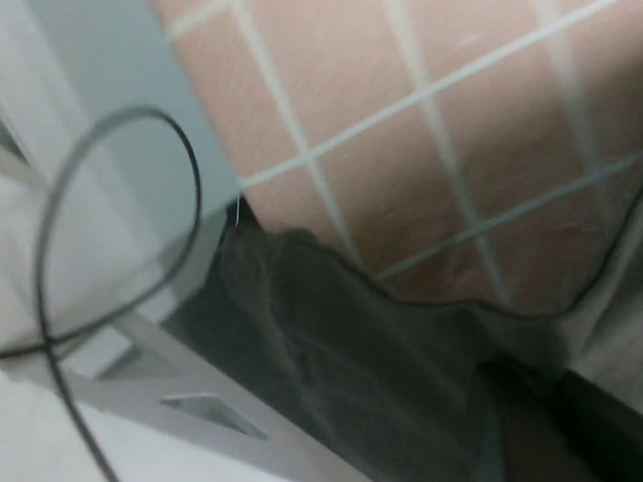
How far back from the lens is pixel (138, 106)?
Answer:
32.1 cm from the camera.
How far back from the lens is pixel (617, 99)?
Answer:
19.4 cm from the camera.
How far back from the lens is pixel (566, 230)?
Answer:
20.7 cm from the camera.
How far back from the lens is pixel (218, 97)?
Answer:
18.1 cm from the camera.
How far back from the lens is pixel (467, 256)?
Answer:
20.6 cm from the camera.
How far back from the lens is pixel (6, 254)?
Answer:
31.0 cm from the camera.
